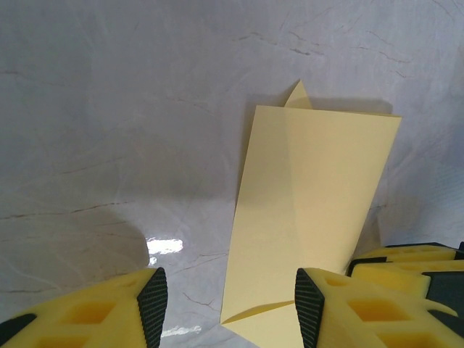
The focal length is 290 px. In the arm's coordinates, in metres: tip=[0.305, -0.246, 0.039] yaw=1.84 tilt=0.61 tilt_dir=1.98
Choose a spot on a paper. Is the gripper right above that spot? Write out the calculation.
Paper: at (315, 163)
Spot straight below the gripper: (198, 251)
Offset right in the image ≈ 0.060 m
Offset up in the image ≈ 0.024 m
Image right, in the arm's axes = (cos(yaw), sin(yaw)) = (cos(1.84), sin(1.84)) = (-0.266, 0.964)
Image up, in the arm's axes = (-sin(yaw), cos(yaw)) = (-0.964, -0.266)
Move = offset right × image right + offset up × image up = 0.060 × (-0.266, 0.964) + 0.024 × (-0.964, -0.266) = (-0.039, 0.051) m
New position = tip + move = (0.305, -0.246) + (-0.039, 0.051) = (0.266, -0.195) m
Length of the move = √((-0.039)² + 0.051²) = 0.064 m
Lined up (within 0.02 m)? 0.064 ≥ 0.02, so no
